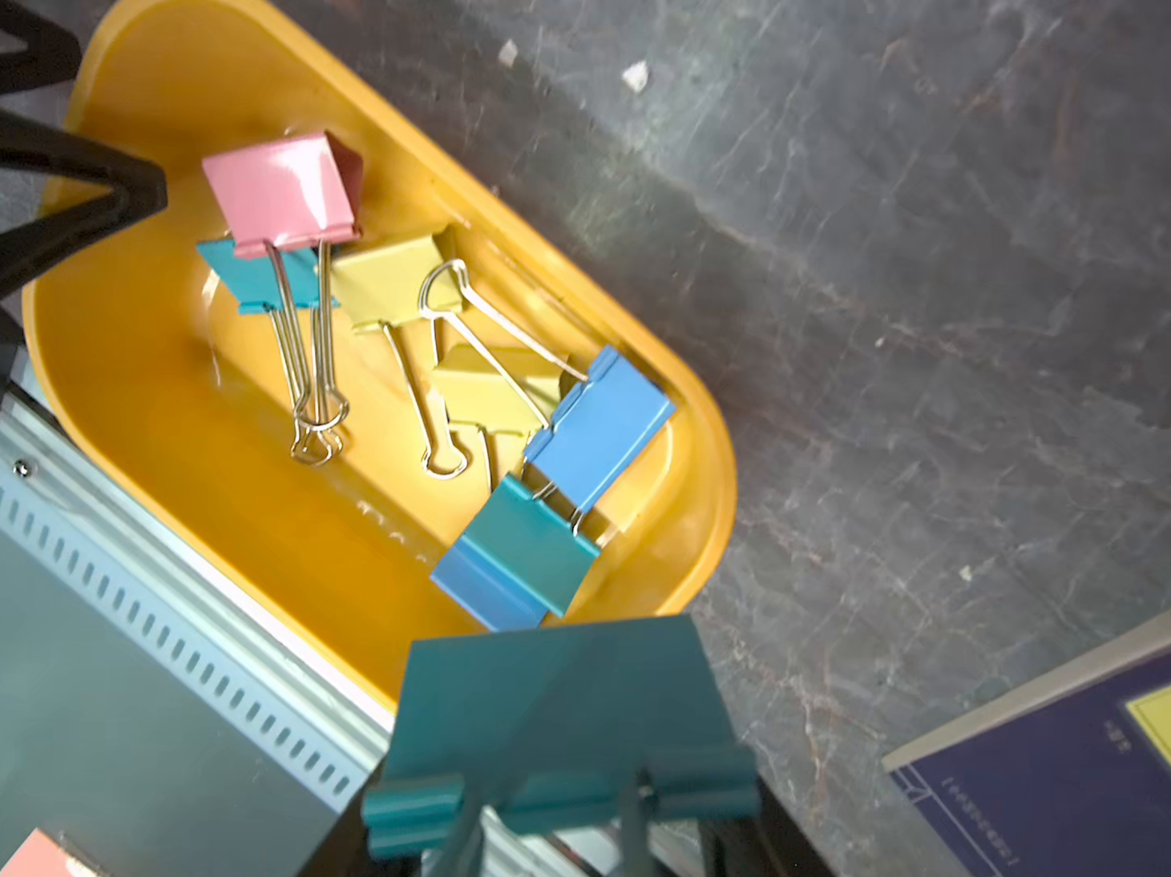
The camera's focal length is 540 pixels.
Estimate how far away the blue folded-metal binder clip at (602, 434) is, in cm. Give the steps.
True size: about 3.3 cm
Edge pixels: (562, 400), (633, 460)
Size in pixels = sqrt((633 - 562)^2 + (460 - 400)^2) = 93 px
Depth = focal length * true size / size in pixels = 540 * 3.3 / 93 = 19.2 cm
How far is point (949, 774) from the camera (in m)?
0.23
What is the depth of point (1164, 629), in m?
0.20
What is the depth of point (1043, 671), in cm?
22.1
